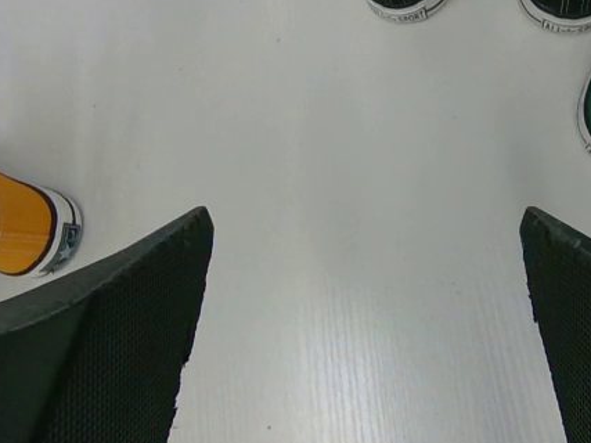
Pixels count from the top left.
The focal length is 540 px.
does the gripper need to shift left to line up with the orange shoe yes
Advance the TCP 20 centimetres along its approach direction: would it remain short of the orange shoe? no
